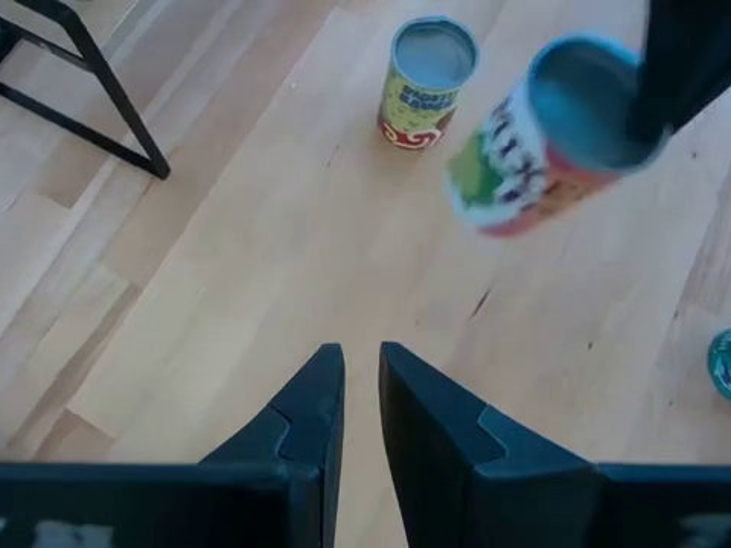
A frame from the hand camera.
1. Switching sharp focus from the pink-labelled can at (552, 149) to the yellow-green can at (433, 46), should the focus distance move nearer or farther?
farther
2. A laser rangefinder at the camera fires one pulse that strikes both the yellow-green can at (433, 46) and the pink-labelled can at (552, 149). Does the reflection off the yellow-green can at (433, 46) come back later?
yes
